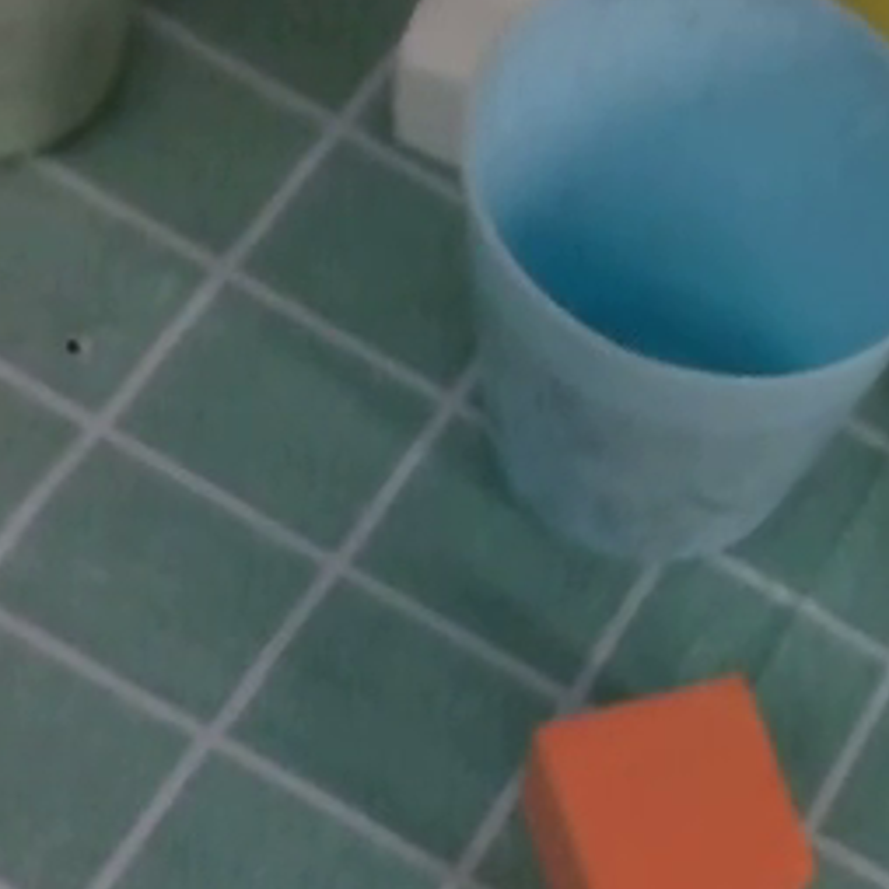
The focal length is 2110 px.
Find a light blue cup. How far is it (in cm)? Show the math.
Location: (712, 166)
Edges: (502, 456), (841, 10)
Span in pixels = sqrt((841 - 502)^2 + (456 - 10)^2) = 560 px
Real span: about 9.5 cm
Depth = focal length * real span / span in pixels = 2110 * 9.5 / 560 = 35.8 cm
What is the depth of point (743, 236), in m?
0.385
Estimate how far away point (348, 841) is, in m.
0.365
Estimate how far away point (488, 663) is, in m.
0.382
